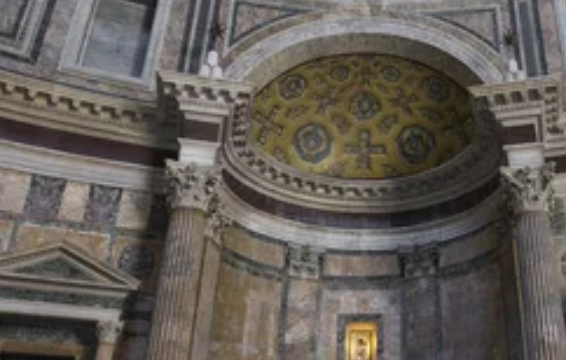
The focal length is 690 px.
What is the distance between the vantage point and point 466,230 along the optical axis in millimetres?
14776

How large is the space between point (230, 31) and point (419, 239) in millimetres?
6398

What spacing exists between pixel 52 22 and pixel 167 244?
5.54 metres

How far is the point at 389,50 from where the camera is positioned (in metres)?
15.6

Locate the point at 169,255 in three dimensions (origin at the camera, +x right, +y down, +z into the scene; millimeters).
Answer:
(-1857, 1274, 12384)

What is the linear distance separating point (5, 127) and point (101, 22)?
354 centimetres

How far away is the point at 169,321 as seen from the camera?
11.9m

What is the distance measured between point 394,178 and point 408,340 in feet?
12.1

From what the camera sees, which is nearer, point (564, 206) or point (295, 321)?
point (564, 206)

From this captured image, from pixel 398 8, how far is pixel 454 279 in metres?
6.44

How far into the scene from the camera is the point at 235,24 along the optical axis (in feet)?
51.6

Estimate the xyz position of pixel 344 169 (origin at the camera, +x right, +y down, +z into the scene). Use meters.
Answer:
(1.55, -0.27, 16.55)

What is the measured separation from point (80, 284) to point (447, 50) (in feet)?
28.5

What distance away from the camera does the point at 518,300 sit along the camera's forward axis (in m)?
12.5

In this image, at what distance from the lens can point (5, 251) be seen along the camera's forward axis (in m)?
12.9

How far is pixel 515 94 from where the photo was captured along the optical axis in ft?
40.6

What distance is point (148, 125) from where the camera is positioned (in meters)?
14.0

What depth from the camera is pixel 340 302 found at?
15.7 meters

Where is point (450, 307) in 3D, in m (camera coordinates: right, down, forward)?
(3.66, 2.76, 14.69)

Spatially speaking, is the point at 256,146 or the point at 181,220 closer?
the point at 181,220
